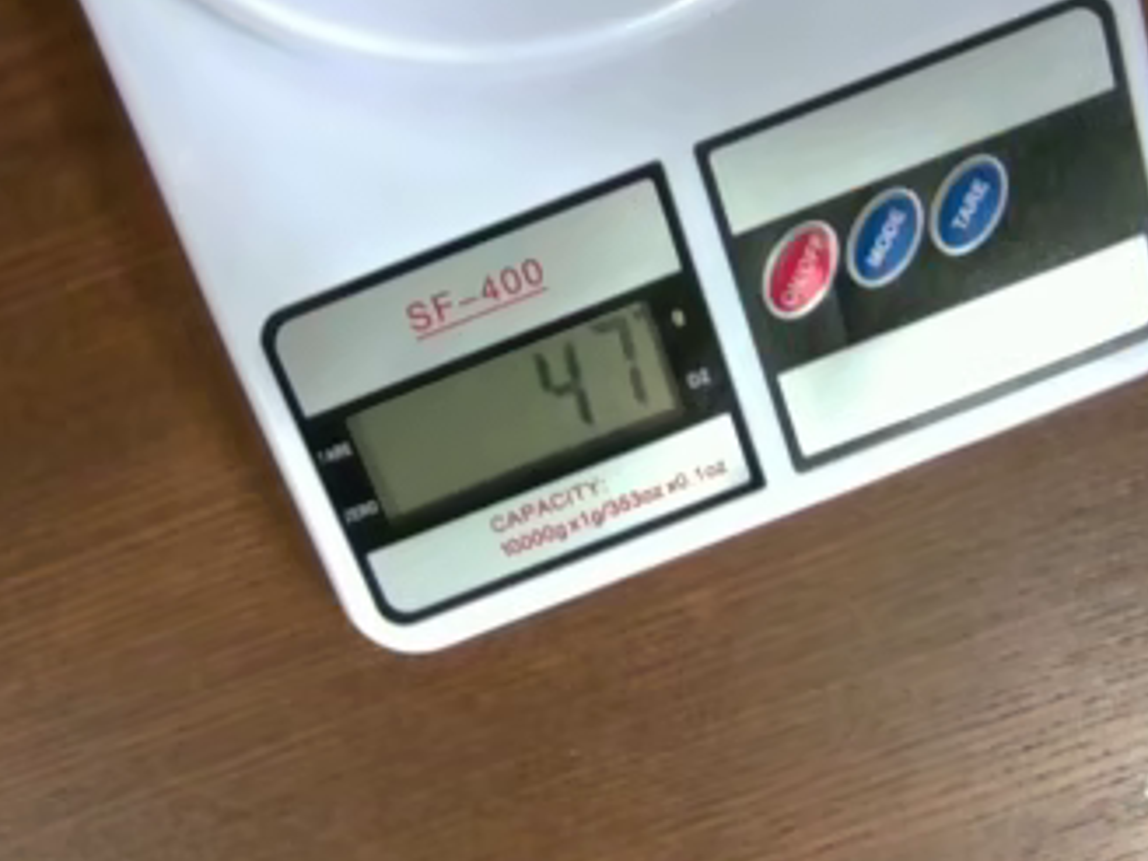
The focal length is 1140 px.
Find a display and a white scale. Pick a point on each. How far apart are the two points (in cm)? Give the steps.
Display: pixel (572, 390), depth ≈ 18.6 cm
White scale: pixel (666, 187), depth ≈ 17.8 cm
Offset across the image ≈ 3.4 cm
Depth offset = 18.6 - 17.8 = 0.8 cm
Distance = √(offset across the image² + depth offset²) = √(3.4² + 0.8²) = 3.5 cm
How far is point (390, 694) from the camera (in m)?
0.212
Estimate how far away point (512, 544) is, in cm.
19.1
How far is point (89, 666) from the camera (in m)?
0.210
